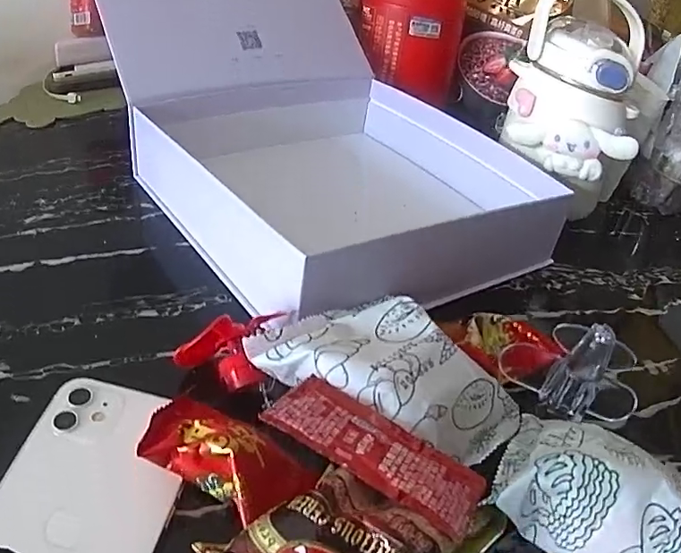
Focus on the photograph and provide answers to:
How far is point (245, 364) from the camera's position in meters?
0.225

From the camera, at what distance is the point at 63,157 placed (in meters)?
0.417

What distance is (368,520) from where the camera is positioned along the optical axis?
0.146 m

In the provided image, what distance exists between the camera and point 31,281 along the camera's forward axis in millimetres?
285

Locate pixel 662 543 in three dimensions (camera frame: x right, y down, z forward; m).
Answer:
(0.119, 0.086, 0.154)

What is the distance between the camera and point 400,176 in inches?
17.37

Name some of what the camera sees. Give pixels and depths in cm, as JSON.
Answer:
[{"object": "black marble table", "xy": [67, 243], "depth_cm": 31.8}, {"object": "white iPhone", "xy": [67, 530], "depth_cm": 16.5}]

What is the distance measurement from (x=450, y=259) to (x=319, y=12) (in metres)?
0.298

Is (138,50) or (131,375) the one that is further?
(138,50)

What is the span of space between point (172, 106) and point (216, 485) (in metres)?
0.294

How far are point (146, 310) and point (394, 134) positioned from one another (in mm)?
290

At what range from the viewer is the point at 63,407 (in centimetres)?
20.9

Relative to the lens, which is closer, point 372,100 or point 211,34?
point 211,34

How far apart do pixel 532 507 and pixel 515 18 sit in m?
0.493

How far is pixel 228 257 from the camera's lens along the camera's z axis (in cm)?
29.3

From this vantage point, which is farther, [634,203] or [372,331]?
[634,203]

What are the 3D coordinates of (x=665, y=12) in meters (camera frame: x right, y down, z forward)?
(0.495, -0.422, 0.657)

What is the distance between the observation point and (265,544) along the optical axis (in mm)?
142
